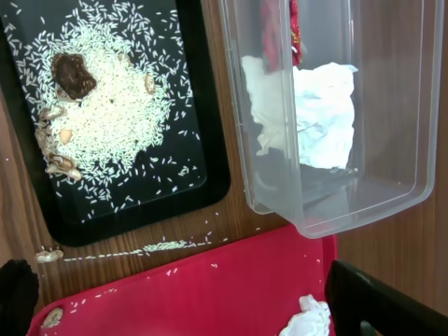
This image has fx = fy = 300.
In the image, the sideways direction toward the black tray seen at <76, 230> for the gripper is left.
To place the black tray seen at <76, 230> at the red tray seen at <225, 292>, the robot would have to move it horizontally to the right in the image.
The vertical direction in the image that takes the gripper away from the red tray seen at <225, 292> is up.
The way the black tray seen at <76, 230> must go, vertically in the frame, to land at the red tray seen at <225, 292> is down.
